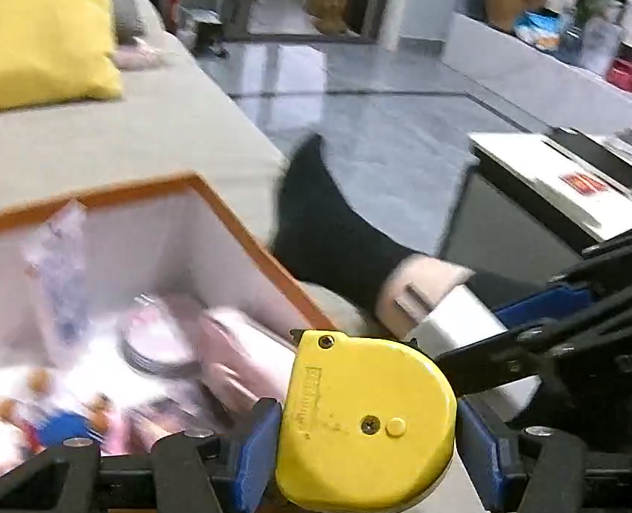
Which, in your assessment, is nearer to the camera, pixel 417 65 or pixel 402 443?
pixel 402 443

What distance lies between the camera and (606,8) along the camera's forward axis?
204.1 centimetres

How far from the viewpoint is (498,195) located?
2.805 ft

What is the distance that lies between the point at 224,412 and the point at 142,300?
141 mm

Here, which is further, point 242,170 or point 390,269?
point 242,170

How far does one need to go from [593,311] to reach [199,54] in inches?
93.76

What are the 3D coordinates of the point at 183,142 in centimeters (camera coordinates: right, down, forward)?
(-16.7, -14.3, 66.9)

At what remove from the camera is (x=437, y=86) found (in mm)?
2430

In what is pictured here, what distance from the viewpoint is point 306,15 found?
312.6cm

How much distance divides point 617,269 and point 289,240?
36.6cm

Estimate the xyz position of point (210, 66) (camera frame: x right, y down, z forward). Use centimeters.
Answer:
(-45.3, -79.2, 219.6)

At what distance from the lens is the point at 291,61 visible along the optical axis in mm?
2425

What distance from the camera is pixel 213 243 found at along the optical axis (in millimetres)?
374

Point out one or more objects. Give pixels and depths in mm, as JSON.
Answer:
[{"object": "yellow tape measure", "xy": [366, 424], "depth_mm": 141}]

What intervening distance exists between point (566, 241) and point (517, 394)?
2.089 ft

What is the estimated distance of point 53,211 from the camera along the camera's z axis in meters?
0.322

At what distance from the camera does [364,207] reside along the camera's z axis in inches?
57.08
